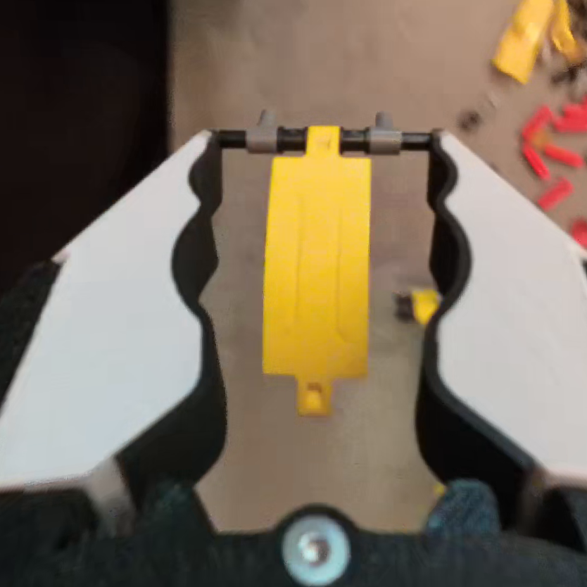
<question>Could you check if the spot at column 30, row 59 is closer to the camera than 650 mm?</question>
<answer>Yes</answer>
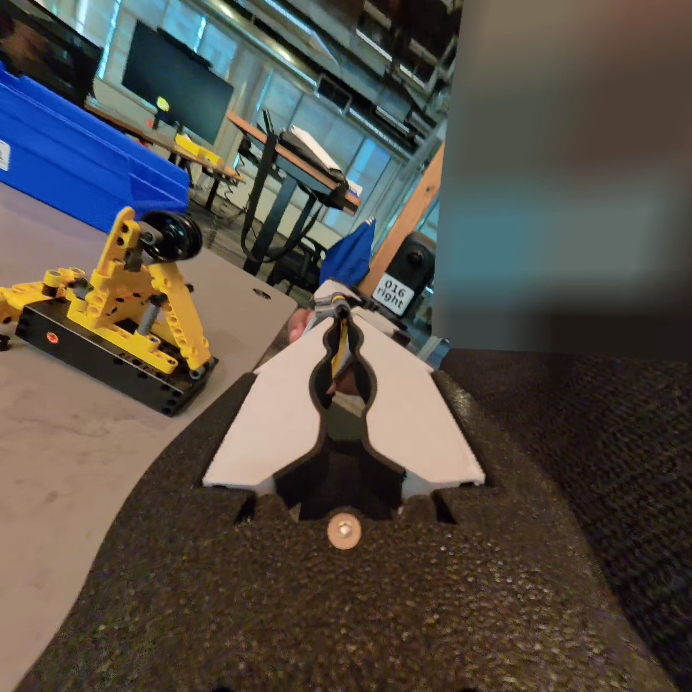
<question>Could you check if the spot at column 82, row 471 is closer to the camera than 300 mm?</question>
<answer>Yes</answer>
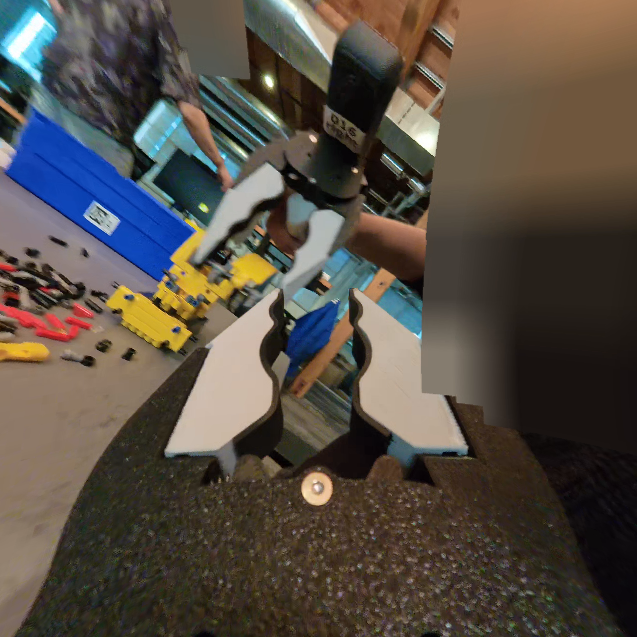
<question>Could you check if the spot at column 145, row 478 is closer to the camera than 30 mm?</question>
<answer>No</answer>
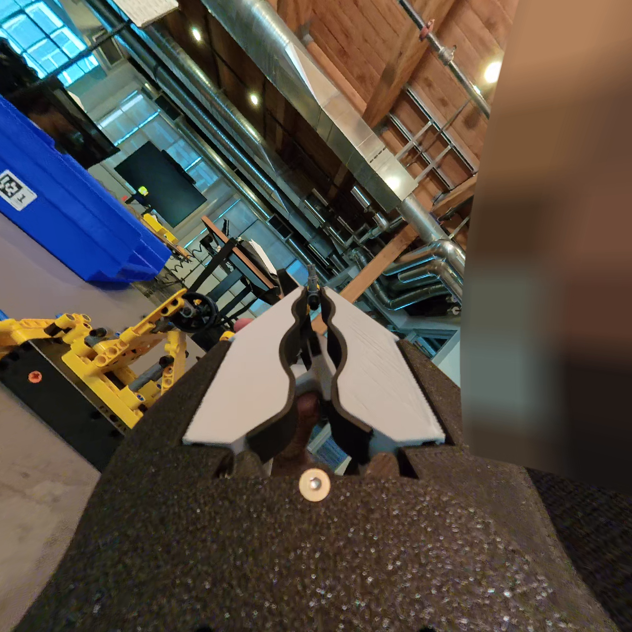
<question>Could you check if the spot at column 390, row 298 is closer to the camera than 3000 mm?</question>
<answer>No</answer>
